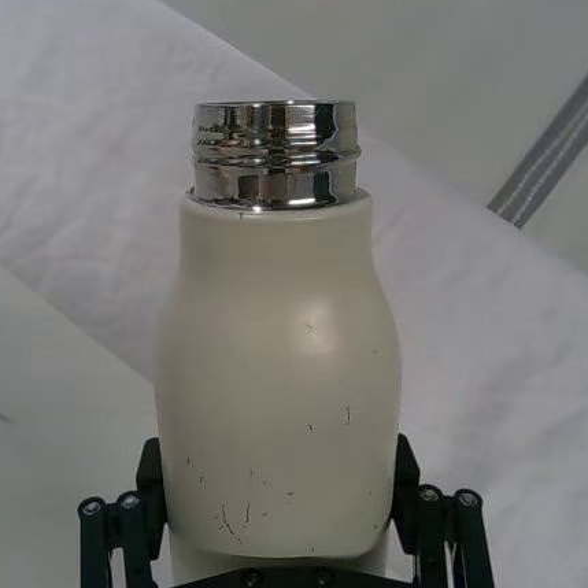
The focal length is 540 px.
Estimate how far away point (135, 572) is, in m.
0.136
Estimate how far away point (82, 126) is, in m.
0.578
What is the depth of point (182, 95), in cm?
54.9
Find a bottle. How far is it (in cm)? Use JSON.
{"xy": [280, 352], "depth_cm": 12.0}
